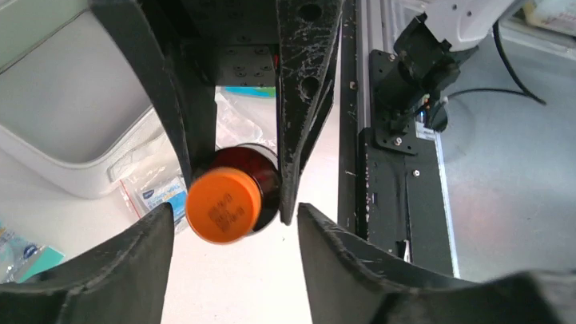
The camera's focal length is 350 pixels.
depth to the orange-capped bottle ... 133 mm
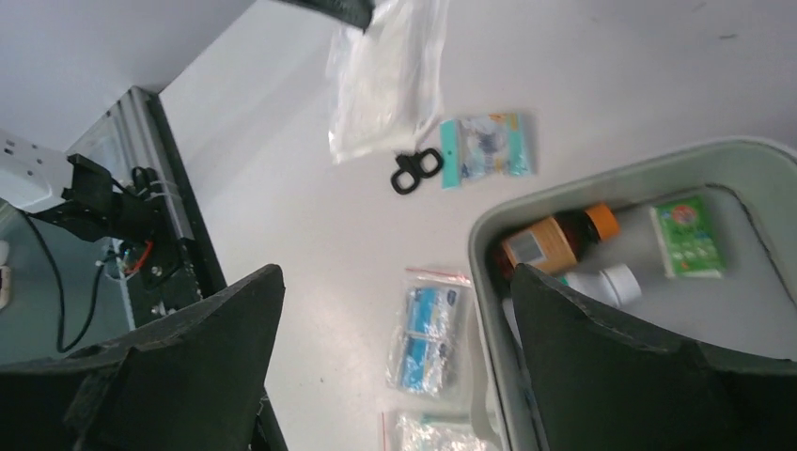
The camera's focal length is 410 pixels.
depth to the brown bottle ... 323 mm
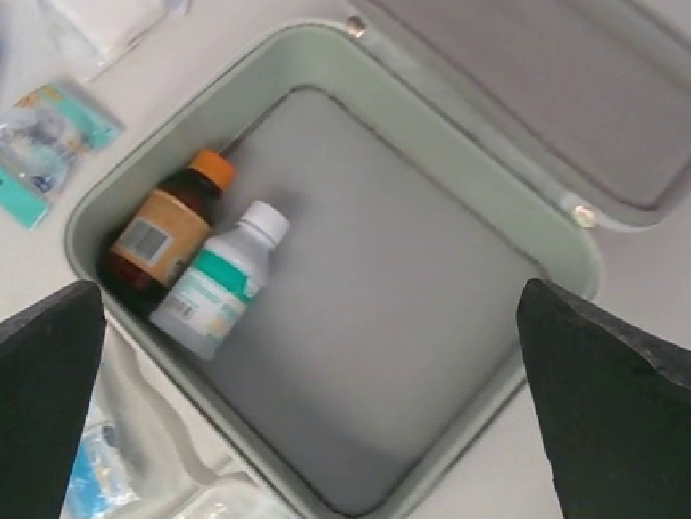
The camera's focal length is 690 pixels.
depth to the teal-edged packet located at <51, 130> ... 482 mm
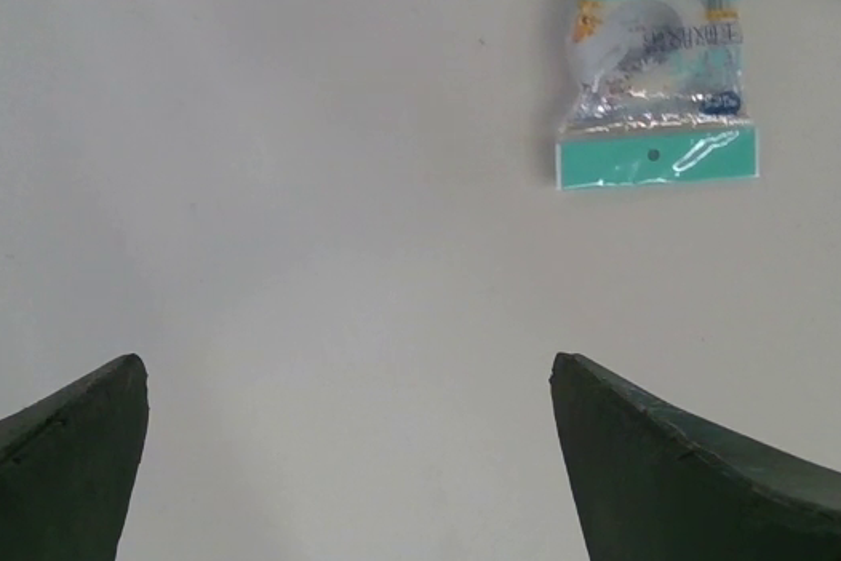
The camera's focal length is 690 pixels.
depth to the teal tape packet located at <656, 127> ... 278 mm
